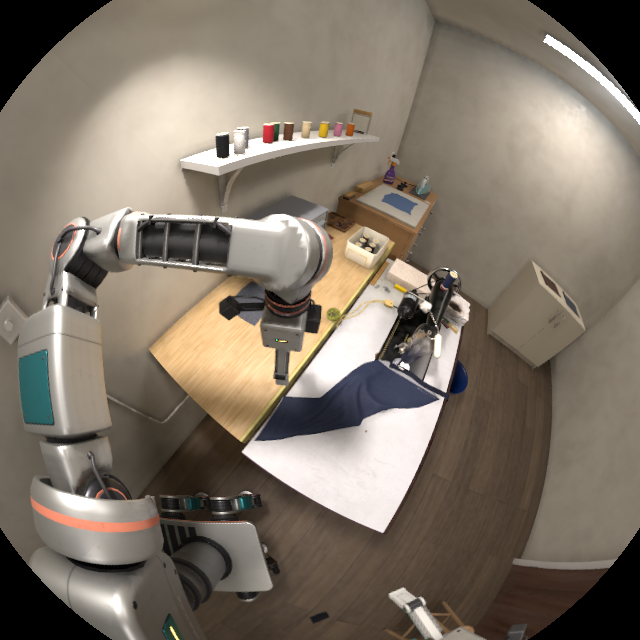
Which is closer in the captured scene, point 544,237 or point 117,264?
point 117,264

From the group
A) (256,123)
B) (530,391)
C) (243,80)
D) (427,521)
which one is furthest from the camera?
(530,391)

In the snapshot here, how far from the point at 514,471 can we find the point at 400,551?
1171 mm

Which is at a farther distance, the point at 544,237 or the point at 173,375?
the point at 544,237

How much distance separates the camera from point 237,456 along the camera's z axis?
1093 millimetres

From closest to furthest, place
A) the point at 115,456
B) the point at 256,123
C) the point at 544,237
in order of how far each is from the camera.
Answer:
the point at 256,123 → the point at 115,456 → the point at 544,237

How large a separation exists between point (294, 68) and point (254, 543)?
4.971ft

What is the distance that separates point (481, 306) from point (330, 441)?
243.8 cm

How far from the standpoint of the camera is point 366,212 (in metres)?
1.21

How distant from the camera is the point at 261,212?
28.40 inches

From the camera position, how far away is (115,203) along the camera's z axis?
0.30 meters

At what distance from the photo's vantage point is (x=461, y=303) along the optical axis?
0.89m

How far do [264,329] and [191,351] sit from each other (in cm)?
45.9

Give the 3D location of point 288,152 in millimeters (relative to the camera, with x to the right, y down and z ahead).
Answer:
(-79, -422, 470)

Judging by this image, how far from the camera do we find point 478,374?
162.6cm

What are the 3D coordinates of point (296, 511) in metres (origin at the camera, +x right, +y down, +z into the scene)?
(-0.129, 1.055, 0.955)

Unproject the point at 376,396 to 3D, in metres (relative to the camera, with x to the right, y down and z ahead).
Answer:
(0.169, 0.228, 0.647)

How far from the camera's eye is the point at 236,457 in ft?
3.57

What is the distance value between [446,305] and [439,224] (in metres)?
1.73

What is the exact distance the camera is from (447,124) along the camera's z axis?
120.4 centimetres

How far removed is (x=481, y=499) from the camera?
100.4 cm

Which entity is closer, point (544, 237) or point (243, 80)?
point (243, 80)

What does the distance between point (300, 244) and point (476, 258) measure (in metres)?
2.37
